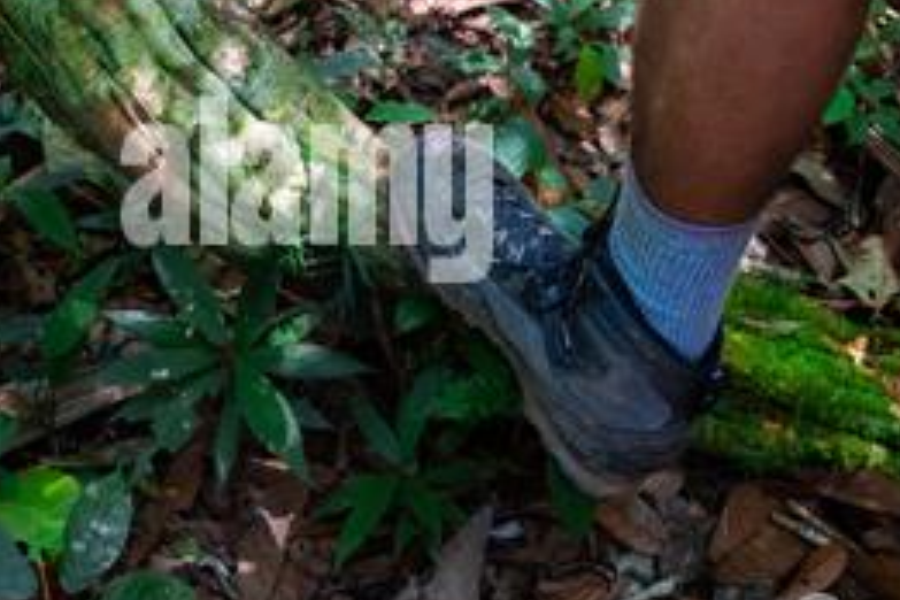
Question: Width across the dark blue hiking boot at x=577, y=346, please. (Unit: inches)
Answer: 3.7 in.

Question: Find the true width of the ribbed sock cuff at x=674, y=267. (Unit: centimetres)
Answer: 9.4 cm.

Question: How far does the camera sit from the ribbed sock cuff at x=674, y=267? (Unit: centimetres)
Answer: 143.3 cm.

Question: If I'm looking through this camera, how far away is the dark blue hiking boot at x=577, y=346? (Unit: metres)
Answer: 1.485 m.

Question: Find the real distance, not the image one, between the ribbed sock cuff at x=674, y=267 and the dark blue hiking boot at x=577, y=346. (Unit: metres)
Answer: 0.094 m.

